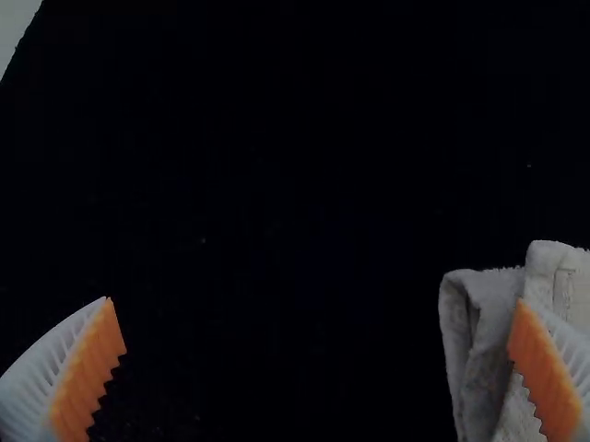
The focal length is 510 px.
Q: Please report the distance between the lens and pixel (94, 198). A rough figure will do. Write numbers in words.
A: twenty-two centimetres
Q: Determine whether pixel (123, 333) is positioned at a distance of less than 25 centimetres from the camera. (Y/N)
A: Y
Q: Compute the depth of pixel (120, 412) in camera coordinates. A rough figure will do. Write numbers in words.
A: seventeen centimetres
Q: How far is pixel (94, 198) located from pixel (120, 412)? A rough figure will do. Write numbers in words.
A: ten centimetres
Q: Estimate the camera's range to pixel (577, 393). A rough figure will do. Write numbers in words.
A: eight centimetres
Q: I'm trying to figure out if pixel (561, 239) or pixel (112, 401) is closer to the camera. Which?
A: pixel (112, 401)
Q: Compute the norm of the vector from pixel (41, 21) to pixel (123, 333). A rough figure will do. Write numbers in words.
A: twenty-five centimetres
